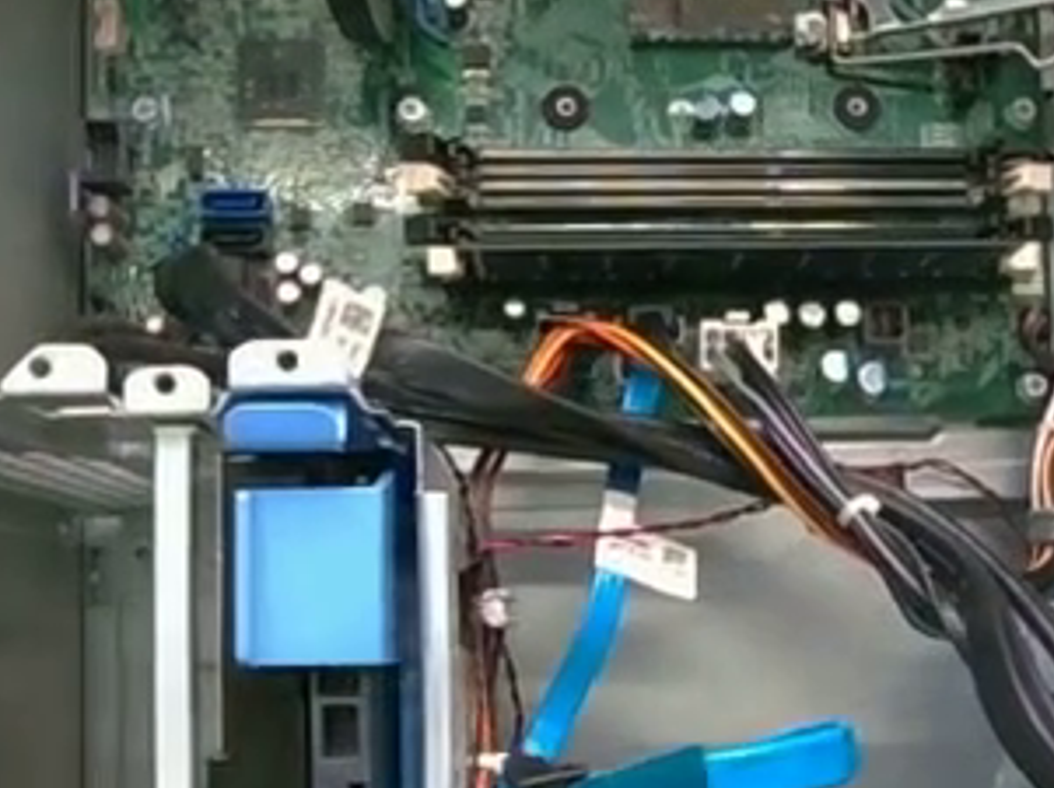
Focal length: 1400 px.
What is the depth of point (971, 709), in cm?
36.9
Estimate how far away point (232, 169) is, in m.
0.348
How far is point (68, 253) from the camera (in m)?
0.332
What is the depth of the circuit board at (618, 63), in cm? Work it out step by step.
True size ≈ 23.9 cm
Opposite edges: (89, 63), (1027, 63)
Size in the image = 1027 - 89 = 938 px
Depth = focal length × true size / size in the image = 1400 × 23.9 / 938 = 35.7 cm
